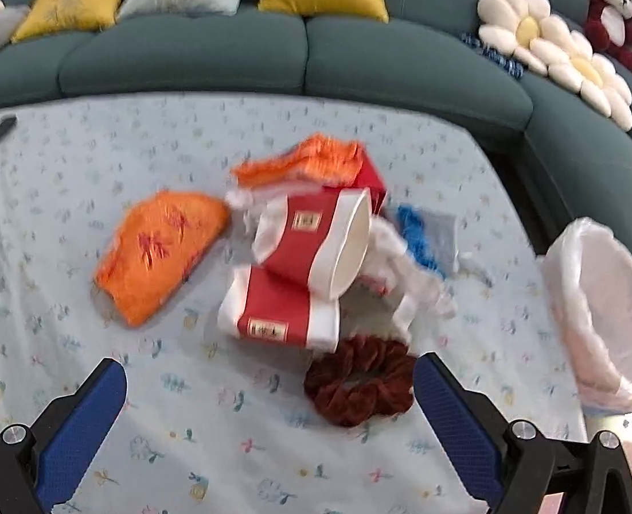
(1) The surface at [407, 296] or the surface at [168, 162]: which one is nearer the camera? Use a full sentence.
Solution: Of the surface at [407, 296] and the surface at [168, 162], the lower depth value goes to the surface at [407, 296].
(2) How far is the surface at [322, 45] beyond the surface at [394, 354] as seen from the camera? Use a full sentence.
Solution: The difference in camera distance, the surface at [322, 45] minus the surface at [394, 354], is 57.0cm.
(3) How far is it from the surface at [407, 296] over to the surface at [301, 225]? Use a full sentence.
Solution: In the real scene, the surface at [407, 296] and the surface at [301, 225] are separated by 10.3cm, point to point.
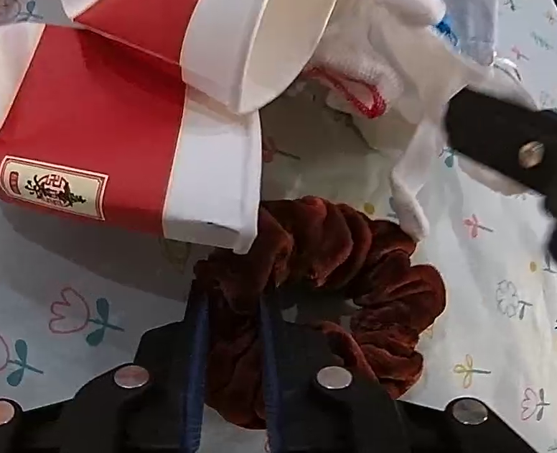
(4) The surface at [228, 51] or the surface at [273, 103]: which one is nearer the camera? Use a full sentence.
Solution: Of the surface at [228, 51] and the surface at [273, 103], the lower depth value goes to the surface at [228, 51].
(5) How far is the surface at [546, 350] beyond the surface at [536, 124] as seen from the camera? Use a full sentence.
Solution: The difference in camera distance, the surface at [546, 350] minus the surface at [536, 124], is 9.5cm.
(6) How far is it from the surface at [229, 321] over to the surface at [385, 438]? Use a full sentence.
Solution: In the real scene, the surface at [229, 321] and the surface at [385, 438] are separated by 6.7cm, point to point.
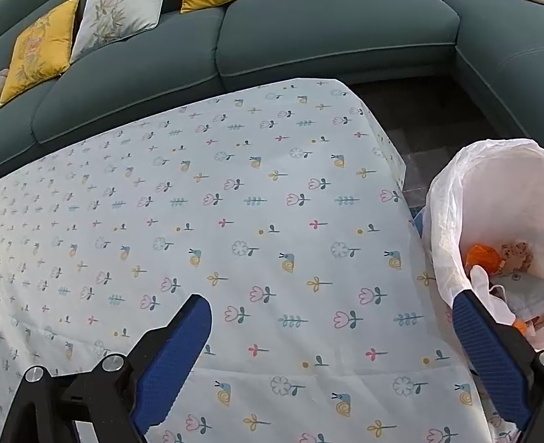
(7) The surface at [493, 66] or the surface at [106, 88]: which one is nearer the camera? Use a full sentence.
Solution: Of the surface at [493, 66] and the surface at [106, 88], the lower depth value goes to the surface at [493, 66].
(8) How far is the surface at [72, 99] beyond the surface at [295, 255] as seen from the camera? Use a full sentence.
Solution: The difference in camera distance, the surface at [72, 99] minus the surface at [295, 255], is 52.8cm.
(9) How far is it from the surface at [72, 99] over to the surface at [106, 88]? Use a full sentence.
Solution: In the real scene, the surface at [72, 99] and the surface at [106, 88] are separated by 14.9cm, point to point.
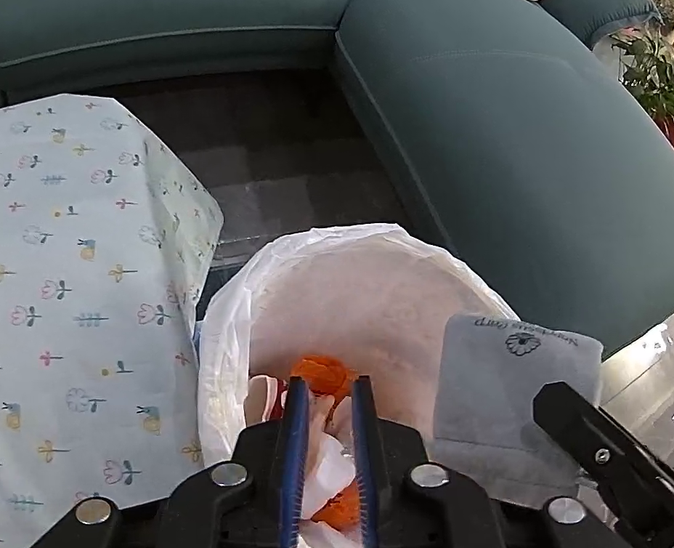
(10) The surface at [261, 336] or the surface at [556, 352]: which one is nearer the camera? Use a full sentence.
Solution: Of the surface at [261, 336] and the surface at [556, 352], the lower depth value goes to the surface at [556, 352].
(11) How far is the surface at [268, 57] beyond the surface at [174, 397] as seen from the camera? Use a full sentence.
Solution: The difference in camera distance, the surface at [268, 57] minus the surface at [174, 397], is 55.5cm.
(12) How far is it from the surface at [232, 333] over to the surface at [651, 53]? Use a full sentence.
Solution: In the real scene, the surface at [232, 333] and the surface at [651, 53] are separated by 181.4cm, point to point.
